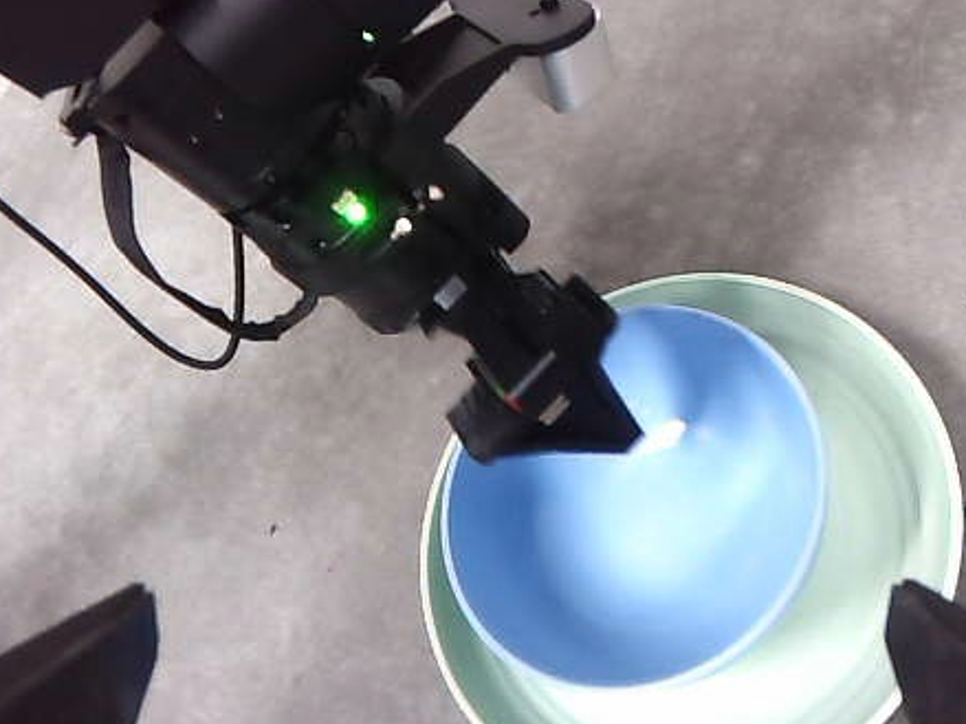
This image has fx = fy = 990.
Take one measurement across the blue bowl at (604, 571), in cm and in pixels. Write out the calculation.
True size ≈ 13.5 cm
Opposite edges: (487, 641), (799, 386)
Size in pixels = √((799 - 487)² + (641 - 386)²) = 403 px
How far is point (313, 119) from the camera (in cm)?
25.1
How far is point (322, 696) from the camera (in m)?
0.41
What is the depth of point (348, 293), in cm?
28.6
